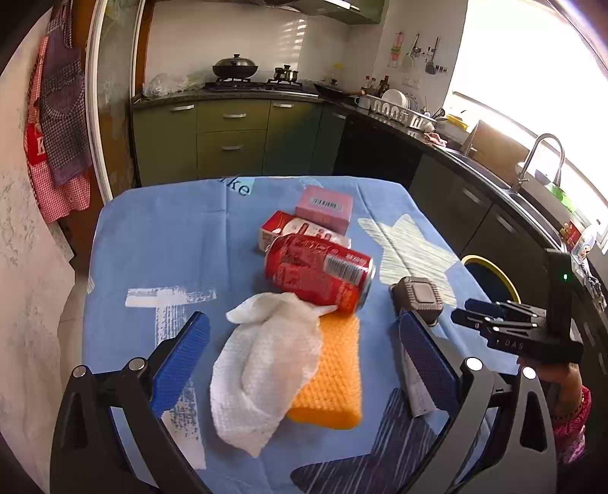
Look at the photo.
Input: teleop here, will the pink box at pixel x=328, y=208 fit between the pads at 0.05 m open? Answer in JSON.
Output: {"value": false}
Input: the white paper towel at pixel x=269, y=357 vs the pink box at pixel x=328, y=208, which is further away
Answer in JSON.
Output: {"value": "pink box"}
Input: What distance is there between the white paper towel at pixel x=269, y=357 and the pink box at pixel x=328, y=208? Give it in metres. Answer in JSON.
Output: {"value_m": 0.225}
